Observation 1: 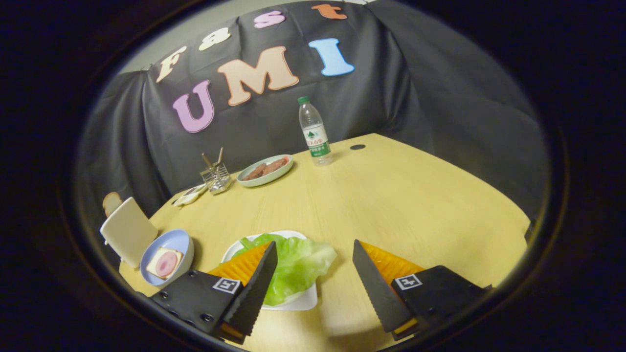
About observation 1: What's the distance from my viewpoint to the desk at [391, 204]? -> ~25.3 centimetres
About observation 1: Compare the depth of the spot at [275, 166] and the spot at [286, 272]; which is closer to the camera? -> The spot at [286, 272]
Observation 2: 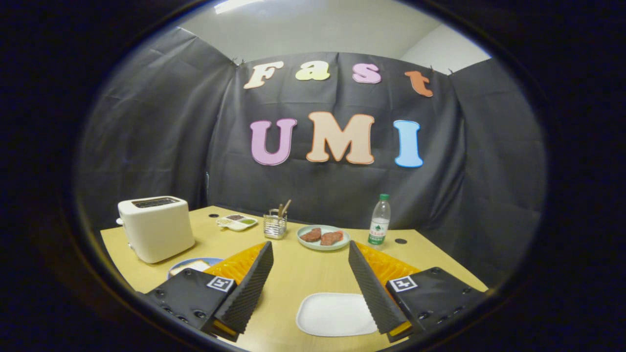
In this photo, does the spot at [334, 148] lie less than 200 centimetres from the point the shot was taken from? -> Yes
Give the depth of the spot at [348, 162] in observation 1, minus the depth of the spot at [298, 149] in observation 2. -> -46.1 centimetres
